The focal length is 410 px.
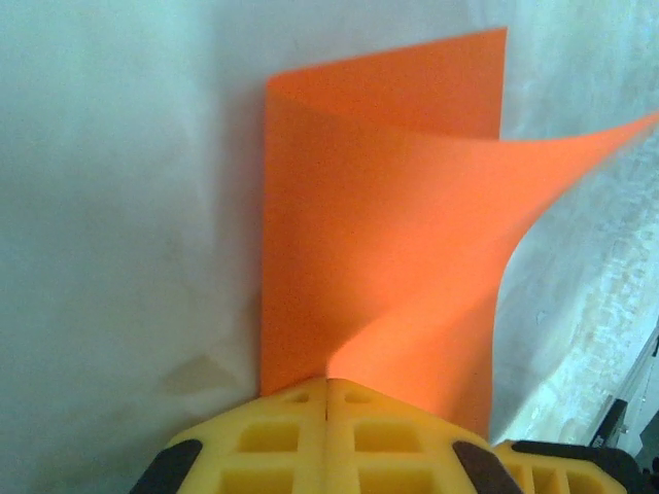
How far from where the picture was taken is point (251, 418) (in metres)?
0.07

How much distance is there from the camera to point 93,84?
0.166 feet

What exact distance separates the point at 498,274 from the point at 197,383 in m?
0.11

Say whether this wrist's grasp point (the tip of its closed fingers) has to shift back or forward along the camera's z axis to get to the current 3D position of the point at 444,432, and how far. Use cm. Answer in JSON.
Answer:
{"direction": "back", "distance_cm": 2.7}

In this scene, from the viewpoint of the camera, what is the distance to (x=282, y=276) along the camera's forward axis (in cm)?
7.9

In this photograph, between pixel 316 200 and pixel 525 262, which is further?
pixel 525 262

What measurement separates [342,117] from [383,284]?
4.3 centimetres

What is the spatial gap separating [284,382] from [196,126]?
0.175ft

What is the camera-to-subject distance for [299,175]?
7.6 cm

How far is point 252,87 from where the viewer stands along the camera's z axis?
66 mm

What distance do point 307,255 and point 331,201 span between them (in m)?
0.01

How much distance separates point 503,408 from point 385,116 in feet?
0.52

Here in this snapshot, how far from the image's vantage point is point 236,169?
0.07 metres

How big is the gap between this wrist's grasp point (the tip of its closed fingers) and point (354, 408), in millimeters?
20

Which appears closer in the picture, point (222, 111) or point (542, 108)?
point (222, 111)

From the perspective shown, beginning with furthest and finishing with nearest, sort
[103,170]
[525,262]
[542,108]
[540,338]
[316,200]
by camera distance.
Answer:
[540,338], [525,262], [542,108], [316,200], [103,170]

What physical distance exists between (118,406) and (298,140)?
0.05 metres

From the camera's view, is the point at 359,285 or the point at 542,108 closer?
the point at 359,285

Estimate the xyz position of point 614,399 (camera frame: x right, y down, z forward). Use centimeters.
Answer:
(31.3, 16.1, 43.0)

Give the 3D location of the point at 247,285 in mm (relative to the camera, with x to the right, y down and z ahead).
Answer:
(-14, 6, 74)

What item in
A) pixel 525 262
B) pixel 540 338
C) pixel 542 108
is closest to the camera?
pixel 542 108

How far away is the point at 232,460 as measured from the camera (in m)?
0.06

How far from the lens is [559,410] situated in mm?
269

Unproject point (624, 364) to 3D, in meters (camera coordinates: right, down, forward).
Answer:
(0.313, 0.119, 0.415)

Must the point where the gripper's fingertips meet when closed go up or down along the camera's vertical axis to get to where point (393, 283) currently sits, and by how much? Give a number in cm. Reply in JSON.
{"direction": "up", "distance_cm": 2.6}

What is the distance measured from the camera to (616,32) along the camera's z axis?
0.17m

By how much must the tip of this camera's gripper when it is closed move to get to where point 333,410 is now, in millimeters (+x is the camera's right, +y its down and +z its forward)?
(1, -5, -19)
